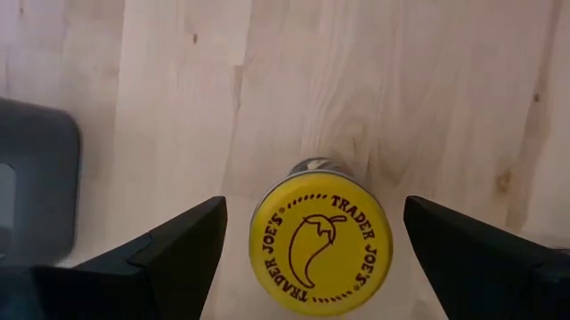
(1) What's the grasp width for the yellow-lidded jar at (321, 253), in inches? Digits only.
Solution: 1.8
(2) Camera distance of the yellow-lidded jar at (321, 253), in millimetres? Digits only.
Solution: 90
